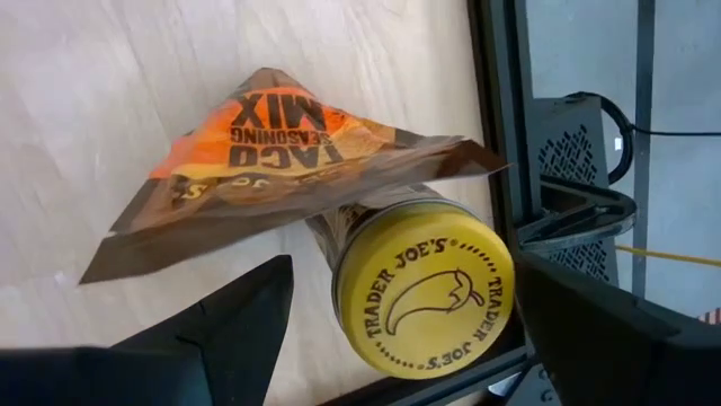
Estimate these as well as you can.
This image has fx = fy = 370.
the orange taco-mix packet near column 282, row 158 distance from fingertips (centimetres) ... 5
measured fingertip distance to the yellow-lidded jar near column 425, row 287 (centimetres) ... 2
